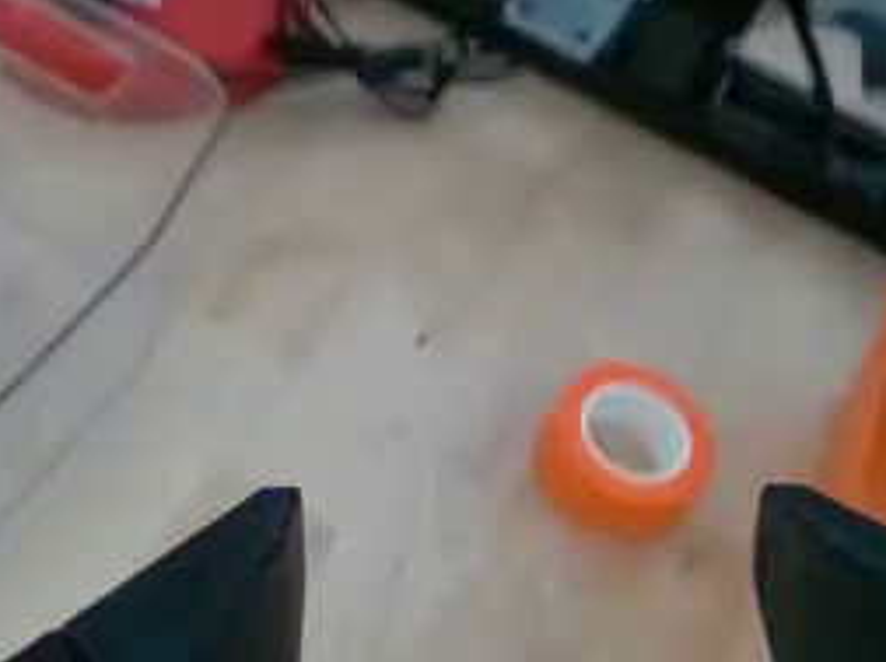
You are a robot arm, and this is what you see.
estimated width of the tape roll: 57mm
